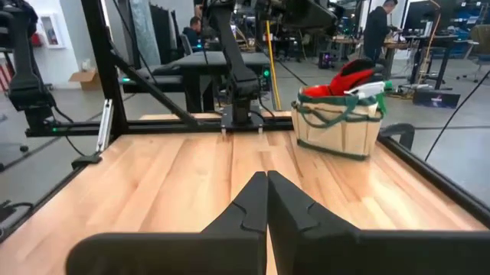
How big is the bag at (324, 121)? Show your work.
True size: about 19.6 cm
Opposite edges: (292, 117), (379, 130)
Size in the image = sqrt((379 - 292)^2 + (130 - 117)^2) = 88 px
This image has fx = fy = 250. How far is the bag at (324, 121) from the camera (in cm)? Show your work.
Depth = focal length * true size / size in the image = 250 * 19.6 / 88 = 55.7 cm
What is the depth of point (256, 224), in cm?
6.1
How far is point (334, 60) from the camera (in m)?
6.123
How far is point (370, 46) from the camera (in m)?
4.361
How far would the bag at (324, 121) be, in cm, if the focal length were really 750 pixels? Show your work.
Depth = focal length * true size / size in the image = 750 * 19.6 / 88 = 167.0 cm
